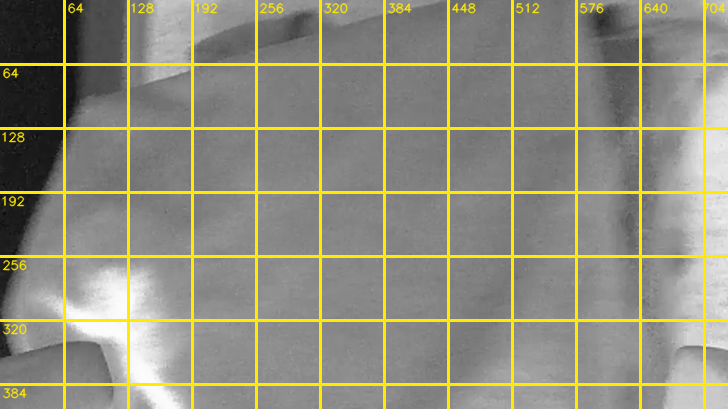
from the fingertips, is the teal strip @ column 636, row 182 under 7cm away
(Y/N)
N.
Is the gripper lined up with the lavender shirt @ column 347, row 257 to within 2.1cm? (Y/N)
N.
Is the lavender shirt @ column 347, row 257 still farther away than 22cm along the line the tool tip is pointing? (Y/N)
N.
